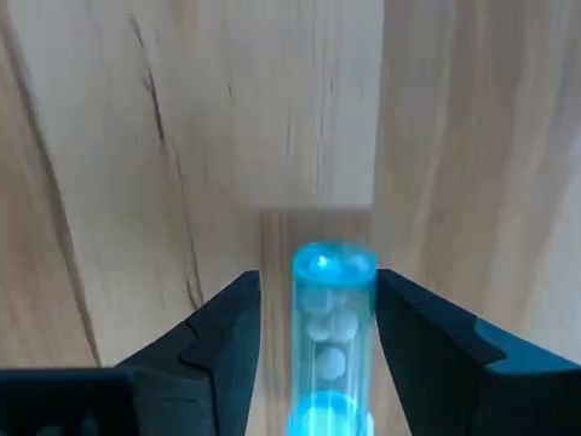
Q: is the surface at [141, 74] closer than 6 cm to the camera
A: Nope.
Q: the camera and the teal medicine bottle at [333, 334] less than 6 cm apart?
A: Nope.
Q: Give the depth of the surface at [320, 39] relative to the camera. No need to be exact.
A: About 10 cm.
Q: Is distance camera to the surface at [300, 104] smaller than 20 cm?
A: Yep.
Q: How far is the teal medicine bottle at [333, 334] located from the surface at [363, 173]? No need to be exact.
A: About 5 cm.
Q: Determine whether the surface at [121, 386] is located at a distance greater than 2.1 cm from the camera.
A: Yep.
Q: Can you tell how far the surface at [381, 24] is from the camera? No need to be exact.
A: About 9 cm.
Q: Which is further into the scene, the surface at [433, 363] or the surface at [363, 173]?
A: The surface at [363, 173].
